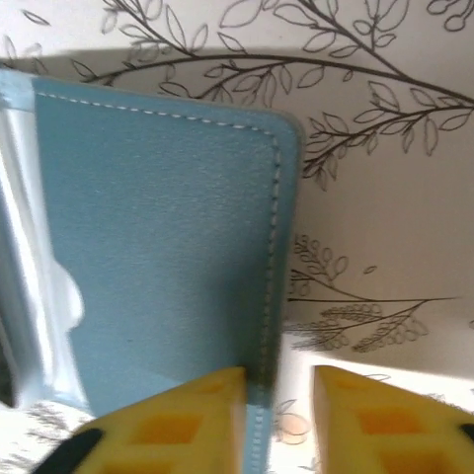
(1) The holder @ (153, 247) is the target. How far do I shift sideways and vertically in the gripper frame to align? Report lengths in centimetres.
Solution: 3.0 to the left, then 3.1 up
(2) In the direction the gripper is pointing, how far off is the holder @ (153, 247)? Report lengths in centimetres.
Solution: 1.2
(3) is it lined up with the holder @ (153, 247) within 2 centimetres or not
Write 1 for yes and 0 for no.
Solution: 0
